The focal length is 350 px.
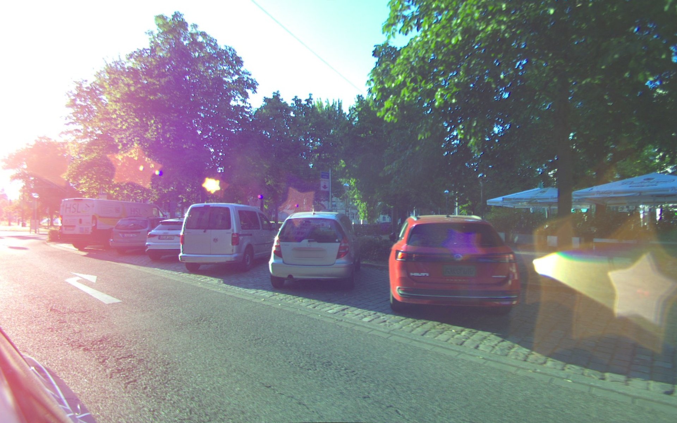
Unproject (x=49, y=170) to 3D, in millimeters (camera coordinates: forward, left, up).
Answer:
(53051, 42848, 5779)

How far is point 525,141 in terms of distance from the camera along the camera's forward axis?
34.8 ft

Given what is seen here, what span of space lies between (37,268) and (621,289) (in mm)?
15278

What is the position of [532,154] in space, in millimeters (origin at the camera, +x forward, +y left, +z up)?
(11582, -6568, 1793)

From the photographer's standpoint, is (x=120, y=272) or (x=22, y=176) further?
(x=22, y=176)

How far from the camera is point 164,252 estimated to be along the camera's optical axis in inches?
447

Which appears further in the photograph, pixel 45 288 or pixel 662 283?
pixel 45 288

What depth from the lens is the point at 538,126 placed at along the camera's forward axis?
384 inches

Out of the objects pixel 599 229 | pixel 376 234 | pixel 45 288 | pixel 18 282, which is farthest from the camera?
pixel 599 229

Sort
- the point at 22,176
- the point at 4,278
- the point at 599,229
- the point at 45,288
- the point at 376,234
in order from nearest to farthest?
the point at 45,288 < the point at 4,278 < the point at 376,234 < the point at 599,229 < the point at 22,176

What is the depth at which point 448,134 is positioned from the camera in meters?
8.86

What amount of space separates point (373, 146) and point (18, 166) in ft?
241

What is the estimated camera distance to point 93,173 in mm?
19617

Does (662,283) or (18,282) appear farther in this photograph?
(18,282)

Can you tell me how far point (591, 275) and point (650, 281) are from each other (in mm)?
910

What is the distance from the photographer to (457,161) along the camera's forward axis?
28.6 ft

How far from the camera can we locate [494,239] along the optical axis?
4639mm

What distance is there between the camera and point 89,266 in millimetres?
11553

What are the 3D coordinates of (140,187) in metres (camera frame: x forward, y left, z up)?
(20.68, 11.36, 1.31)

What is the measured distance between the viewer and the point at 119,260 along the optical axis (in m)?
12.9

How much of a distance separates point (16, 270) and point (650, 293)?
15999 mm

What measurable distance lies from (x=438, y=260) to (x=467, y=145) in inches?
190

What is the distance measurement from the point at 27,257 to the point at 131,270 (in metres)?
8.04
